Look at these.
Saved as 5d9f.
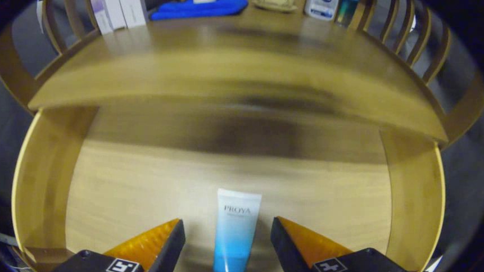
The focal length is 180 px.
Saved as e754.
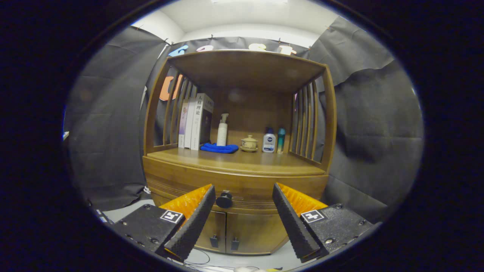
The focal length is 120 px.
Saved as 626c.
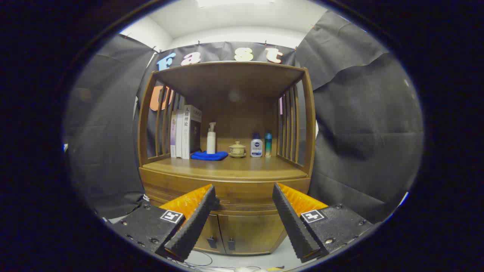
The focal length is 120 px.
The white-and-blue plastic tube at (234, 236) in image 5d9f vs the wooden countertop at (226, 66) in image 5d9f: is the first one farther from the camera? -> Yes.
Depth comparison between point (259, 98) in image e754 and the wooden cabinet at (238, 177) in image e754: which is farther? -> point (259, 98) in image e754
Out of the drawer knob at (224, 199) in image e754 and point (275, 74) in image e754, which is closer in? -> drawer knob at (224, 199) in image e754
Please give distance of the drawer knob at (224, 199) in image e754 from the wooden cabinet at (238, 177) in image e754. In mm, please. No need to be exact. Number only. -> 65
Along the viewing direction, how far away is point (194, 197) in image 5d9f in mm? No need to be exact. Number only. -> 170
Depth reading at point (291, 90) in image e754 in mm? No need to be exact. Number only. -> 545
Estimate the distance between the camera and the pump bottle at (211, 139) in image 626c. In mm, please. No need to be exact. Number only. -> 596
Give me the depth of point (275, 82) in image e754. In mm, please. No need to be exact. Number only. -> 477
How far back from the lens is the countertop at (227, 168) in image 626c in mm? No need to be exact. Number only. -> 398
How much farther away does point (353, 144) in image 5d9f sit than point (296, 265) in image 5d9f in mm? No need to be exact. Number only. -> 140
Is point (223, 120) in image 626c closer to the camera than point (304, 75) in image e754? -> No.
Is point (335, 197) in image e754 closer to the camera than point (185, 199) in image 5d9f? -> No.
